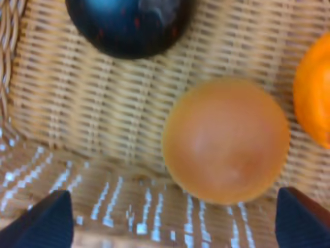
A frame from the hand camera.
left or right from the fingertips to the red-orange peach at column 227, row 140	Right
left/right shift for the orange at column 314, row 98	Right by 2.6 in
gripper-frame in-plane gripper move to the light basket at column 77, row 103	Left by 2.3 in and up by 0.5 in
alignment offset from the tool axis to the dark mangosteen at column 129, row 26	Left by 0.8 in and up by 2.4 in
